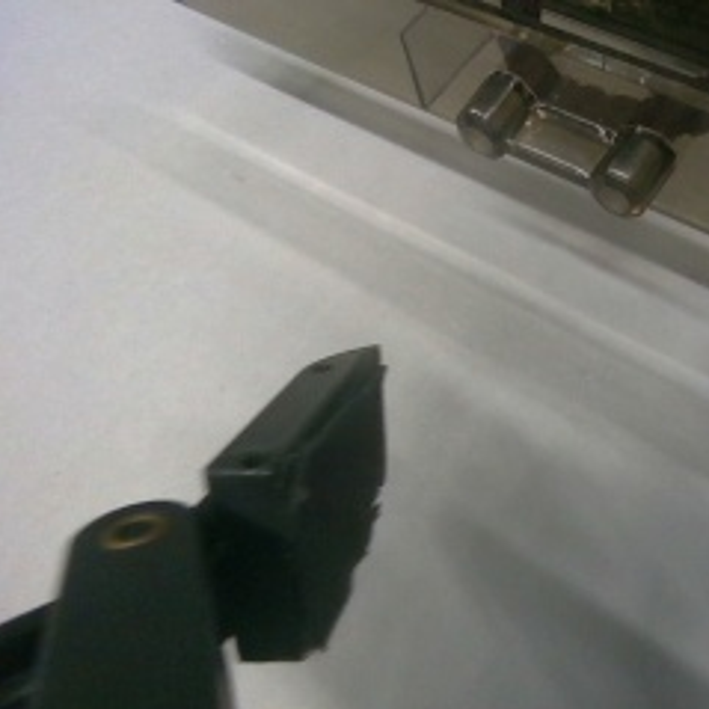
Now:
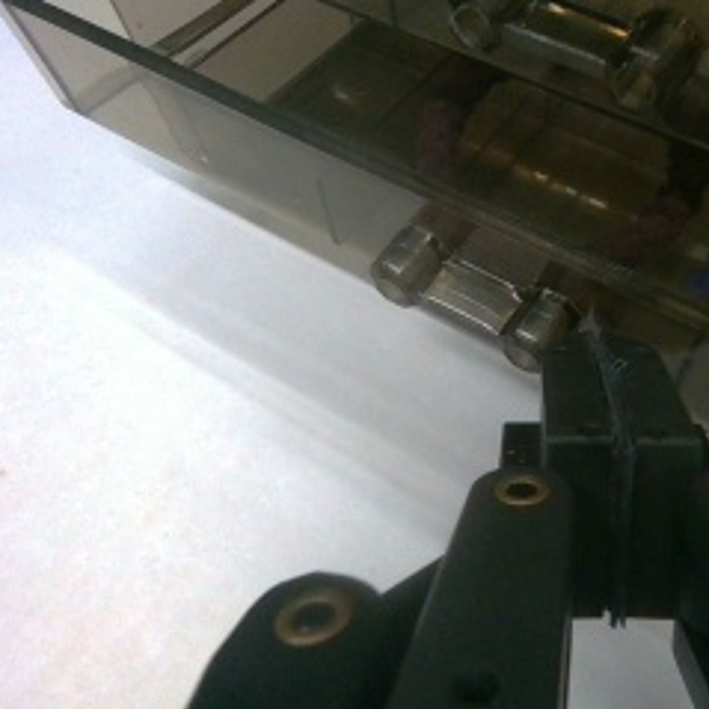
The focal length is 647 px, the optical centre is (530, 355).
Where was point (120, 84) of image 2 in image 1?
out of view
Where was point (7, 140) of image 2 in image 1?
out of view
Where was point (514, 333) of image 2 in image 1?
on the gripper
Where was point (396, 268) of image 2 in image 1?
moved
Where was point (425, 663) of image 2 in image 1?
on the gripper
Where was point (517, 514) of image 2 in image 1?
on the gripper
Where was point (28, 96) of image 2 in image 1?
out of view
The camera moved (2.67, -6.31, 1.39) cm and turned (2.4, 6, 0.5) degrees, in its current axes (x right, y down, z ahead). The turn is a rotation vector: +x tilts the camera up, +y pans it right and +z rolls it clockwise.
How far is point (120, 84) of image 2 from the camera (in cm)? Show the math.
Same point in image 1: out of view, so can't triangulate
Depth: about 12.3 cm
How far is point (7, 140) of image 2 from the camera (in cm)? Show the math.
Same point in image 1: out of view, so can't triangulate
Depth: about 19.2 cm
